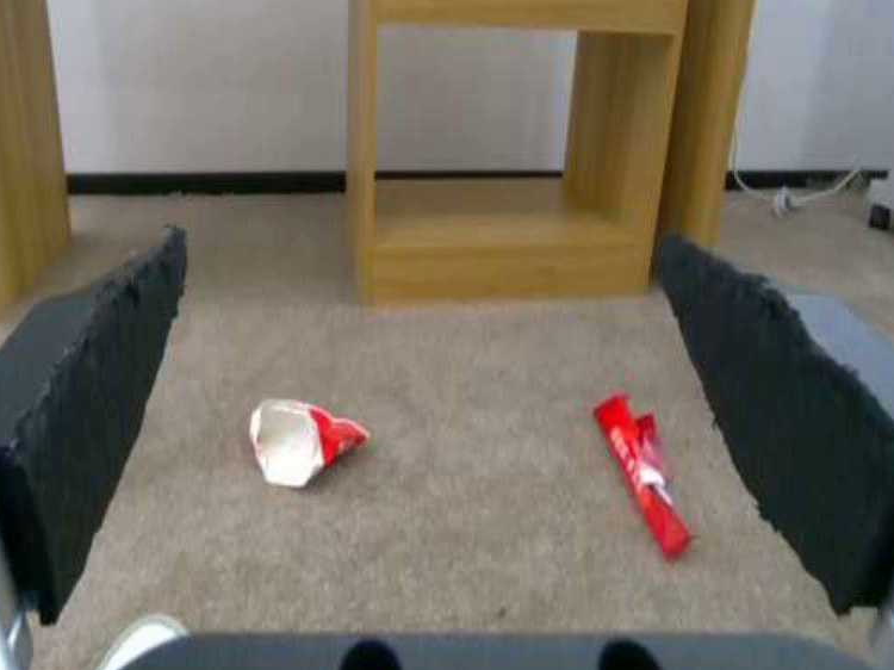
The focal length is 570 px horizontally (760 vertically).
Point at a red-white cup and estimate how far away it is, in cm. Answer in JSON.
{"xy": [303, 439], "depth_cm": 70.4}
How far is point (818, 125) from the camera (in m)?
1.816
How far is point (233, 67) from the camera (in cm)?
156.5
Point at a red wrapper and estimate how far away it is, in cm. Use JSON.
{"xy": [646, 488], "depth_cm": 68.7}
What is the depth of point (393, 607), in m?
0.571
